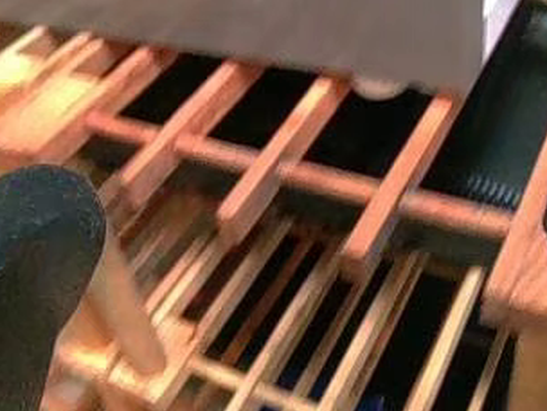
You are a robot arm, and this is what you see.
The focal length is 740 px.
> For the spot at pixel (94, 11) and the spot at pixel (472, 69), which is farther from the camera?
The spot at pixel (94, 11)
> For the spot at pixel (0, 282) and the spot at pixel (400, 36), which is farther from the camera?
The spot at pixel (400, 36)
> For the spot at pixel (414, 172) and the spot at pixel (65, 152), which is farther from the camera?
The spot at pixel (65, 152)
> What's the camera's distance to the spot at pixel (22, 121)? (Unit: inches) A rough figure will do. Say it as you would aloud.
Twelve inches
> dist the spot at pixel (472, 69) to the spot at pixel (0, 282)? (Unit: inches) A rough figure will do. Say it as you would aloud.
Nine inches
